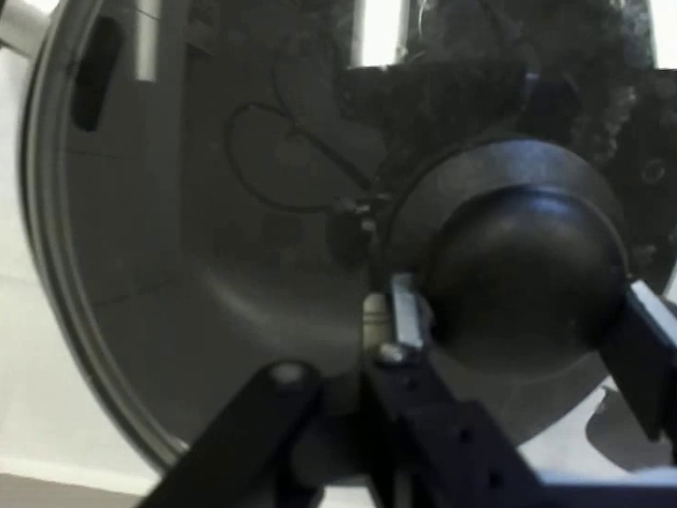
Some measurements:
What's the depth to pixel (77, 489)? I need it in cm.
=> Depth: 42.8 cm.
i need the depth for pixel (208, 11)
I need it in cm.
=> Roughly 17.2 cm.
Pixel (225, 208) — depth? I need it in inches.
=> 7.4 in.
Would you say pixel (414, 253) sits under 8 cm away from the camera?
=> nope
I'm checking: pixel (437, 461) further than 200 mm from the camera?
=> nope
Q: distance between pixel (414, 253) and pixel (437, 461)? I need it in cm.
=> About 6.6 cm.
